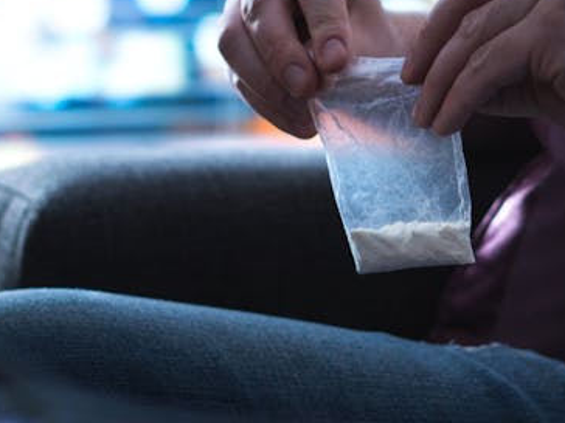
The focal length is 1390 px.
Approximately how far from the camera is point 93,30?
2973mm

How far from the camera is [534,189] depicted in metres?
1.23

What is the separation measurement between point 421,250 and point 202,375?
0.16 m

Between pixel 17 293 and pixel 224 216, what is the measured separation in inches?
15.8

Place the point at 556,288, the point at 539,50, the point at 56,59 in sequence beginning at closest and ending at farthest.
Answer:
1. the point at 539,50
2. the point at 556,288
3. the point at 56,59

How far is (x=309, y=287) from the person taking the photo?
1288mm

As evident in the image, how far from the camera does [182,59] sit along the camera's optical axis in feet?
9.90

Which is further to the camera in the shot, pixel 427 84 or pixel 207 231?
pixel 207 231

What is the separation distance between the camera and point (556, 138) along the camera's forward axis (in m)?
1.22

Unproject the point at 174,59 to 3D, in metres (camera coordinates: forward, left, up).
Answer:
(3.01, 0.23, 0.33)

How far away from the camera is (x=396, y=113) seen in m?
0.88

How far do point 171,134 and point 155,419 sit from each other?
8.49ft

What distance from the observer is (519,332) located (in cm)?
120

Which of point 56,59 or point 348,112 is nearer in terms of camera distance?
point 348,112

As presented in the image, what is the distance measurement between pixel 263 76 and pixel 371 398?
0.23 m

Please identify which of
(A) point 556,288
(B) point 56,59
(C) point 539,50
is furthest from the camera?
(B) point 56,59

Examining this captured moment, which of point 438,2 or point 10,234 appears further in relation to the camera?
point 10,234

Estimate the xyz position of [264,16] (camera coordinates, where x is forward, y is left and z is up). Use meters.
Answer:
(0.91, 0.01, 0.13)

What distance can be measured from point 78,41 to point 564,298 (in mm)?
1952

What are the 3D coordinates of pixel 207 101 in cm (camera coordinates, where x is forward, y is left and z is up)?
(303, 16, 24)

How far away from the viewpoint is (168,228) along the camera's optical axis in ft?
4.12

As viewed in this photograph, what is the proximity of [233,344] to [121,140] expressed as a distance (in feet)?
7.03

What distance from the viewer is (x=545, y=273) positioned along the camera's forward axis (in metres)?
1.20
